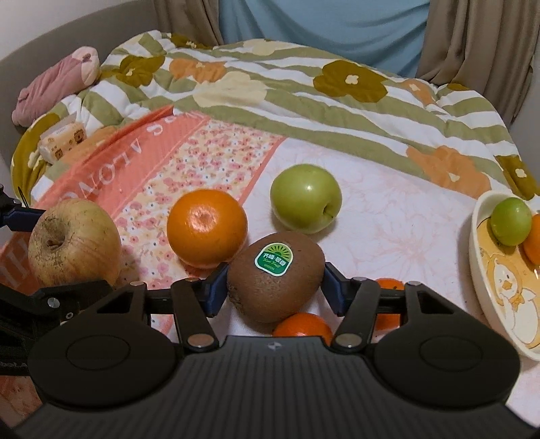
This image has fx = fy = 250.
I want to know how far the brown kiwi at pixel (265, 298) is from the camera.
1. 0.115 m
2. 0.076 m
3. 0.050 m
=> 1.
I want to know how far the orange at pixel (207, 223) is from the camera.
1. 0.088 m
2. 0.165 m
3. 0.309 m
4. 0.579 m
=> 2.
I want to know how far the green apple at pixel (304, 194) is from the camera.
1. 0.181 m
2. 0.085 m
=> 1.
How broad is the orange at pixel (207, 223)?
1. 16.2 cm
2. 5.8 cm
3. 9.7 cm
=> 2.
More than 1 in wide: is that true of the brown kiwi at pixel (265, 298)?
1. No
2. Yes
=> 2.
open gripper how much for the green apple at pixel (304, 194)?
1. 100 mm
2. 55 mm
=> 2.
